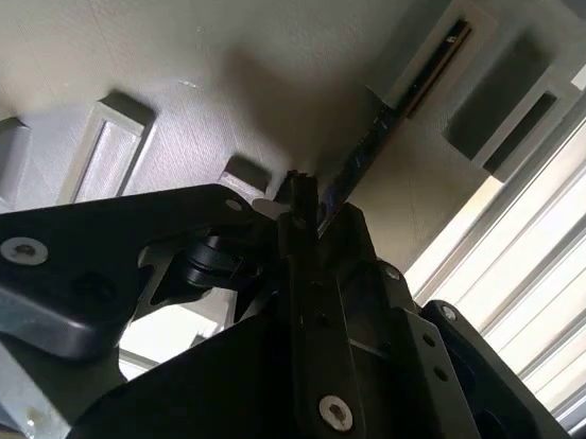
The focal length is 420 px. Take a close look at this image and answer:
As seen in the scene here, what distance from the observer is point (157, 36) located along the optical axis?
0.454 ft

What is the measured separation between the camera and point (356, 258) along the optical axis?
0.120 metres

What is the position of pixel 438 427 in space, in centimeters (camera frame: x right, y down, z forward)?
(2.3, 3.3, 6.4)

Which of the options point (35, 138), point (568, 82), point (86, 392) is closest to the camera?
point (86, 392)

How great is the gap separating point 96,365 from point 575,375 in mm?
248

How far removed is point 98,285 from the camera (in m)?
0.070

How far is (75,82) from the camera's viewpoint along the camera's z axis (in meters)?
0.145

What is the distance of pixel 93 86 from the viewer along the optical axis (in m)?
0.146

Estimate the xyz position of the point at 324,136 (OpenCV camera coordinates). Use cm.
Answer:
(1.1, -3.0, 15.3)

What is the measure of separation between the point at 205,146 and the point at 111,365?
10.1 centimetres

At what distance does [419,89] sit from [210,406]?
10.5 centimetres

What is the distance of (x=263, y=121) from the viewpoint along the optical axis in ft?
0.494

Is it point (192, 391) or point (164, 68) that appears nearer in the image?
point (192, 391)

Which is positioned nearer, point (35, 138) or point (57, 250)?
point (57, 250)

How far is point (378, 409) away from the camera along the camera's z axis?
0.074 metres

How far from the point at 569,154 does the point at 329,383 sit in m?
0.153

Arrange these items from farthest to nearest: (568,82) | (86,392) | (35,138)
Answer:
(35,138)
(568,82)
(86,392)

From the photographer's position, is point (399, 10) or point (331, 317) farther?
point (399, 10)

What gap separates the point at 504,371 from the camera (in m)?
0.094

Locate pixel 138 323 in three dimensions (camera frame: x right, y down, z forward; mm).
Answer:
(-75, 51, 203)

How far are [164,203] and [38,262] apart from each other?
0.033 meters

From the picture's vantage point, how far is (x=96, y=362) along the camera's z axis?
0.066m

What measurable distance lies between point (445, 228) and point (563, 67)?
2.87 inches
